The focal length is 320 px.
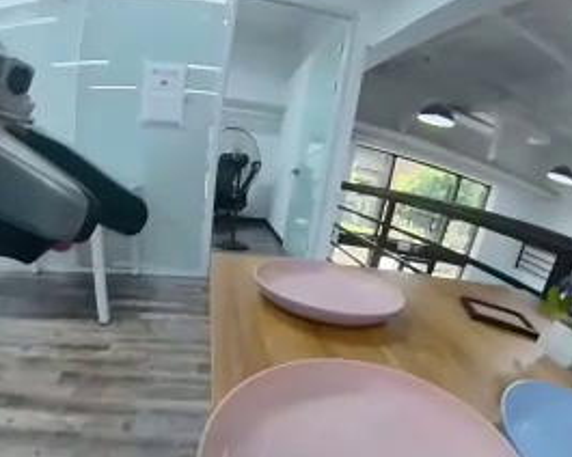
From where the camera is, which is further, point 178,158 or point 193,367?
point 178,158

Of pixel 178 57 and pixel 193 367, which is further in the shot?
pixel 178 57

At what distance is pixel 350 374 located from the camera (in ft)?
0.929

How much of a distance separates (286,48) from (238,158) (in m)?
1.762

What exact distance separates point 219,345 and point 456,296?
0.592m

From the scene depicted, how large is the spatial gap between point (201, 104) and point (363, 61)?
134.1 centimetres

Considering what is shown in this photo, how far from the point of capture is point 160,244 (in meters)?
2.696

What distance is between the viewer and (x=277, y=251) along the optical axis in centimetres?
404.9

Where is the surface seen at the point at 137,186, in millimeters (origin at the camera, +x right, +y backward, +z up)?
(-1138, -2521, 371)

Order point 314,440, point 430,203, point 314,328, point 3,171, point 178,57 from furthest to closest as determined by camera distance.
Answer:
point 178,57, point 430,203, point 314,328, point 314,440, point 3,171

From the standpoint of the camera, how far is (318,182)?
3064mm

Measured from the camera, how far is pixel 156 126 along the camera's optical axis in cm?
252.8

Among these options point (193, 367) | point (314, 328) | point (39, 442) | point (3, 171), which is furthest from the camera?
point (193, 367)

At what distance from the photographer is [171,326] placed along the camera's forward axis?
1.863 meters

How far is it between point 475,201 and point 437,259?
1572 mm

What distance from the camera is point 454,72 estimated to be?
4.860 meters

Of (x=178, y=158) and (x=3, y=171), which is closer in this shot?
(x=3, y=171)

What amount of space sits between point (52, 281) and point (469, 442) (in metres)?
2.923

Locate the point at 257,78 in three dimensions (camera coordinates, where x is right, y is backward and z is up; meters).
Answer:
(-0.379, -4.797, 2.140)

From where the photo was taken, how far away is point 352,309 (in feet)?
1.618

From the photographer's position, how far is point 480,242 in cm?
638.2

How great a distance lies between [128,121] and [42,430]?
2223mm

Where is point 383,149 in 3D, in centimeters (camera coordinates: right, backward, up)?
(161.9, -572.7, 138.0)
